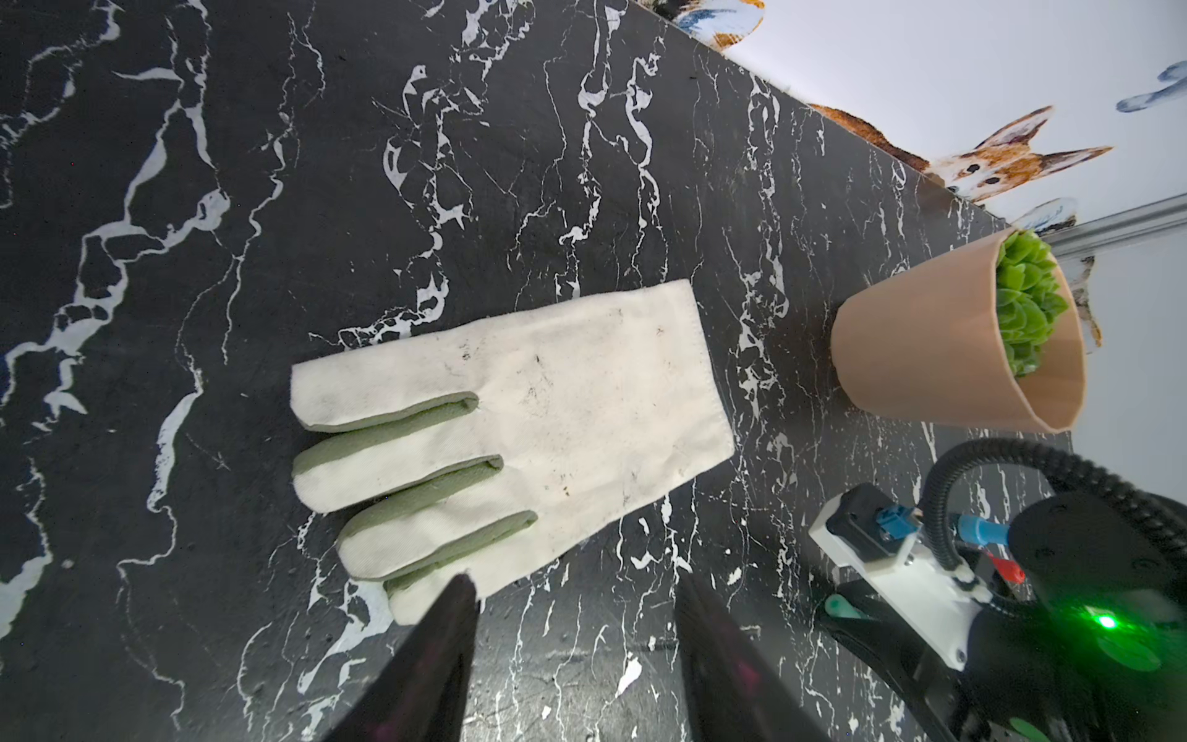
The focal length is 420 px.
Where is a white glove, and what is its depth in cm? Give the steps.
Position in the image: (554, 408)
Edge pixels: (307, 505), (720, 402)
Span in pixels = sqrt((720 - 307)^2 + (505 - 402)^2) = 426 px
True span: about 25.6 cm
Distance from the camera = focal length * true span / span in pixels = 420 * 25.6 / 426 = 25.2 cm
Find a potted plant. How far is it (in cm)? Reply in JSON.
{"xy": [958, 344], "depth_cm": 27.8}
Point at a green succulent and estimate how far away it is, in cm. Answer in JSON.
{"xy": [1032, 305], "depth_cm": 27.7}
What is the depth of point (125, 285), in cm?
18.1
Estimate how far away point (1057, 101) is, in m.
0.43
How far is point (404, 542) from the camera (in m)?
0.20
